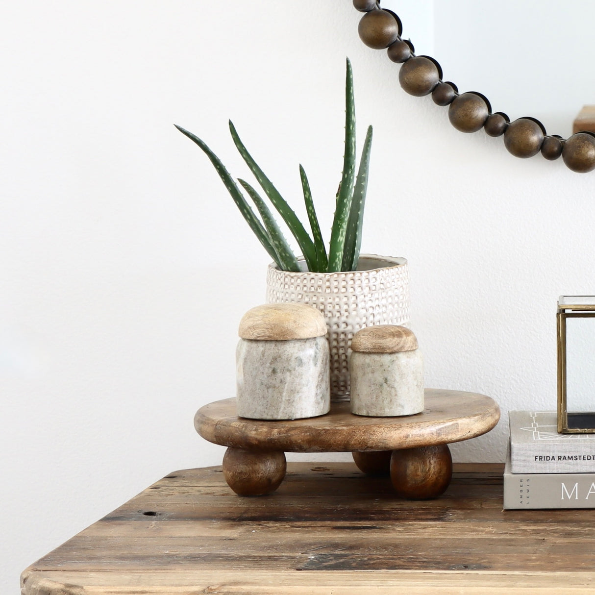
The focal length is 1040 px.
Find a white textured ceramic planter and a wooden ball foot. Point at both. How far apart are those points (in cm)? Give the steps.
White textured ceramic planter: pixel (347, 304), depth: about 96.4 cm
Wooden ball foot: pixel (253, 470), depth: about 95.2 cm
Offset in the image plane: about 17.5 cm
Depth offset = 96.4 - 95.2 = 1.2 cm
Distance = sqrt(offset in the image plane^2 + depth offset^2) = sqrt(17.5^2 + 1.2^2) = 17.5 cm
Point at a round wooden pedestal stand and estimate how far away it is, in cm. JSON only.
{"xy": [353, 436], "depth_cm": 88.2}
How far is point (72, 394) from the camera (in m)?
1.190
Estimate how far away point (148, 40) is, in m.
1.157
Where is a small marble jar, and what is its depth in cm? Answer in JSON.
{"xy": [283, 363], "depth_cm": 90.1}
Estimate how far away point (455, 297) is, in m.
1.122
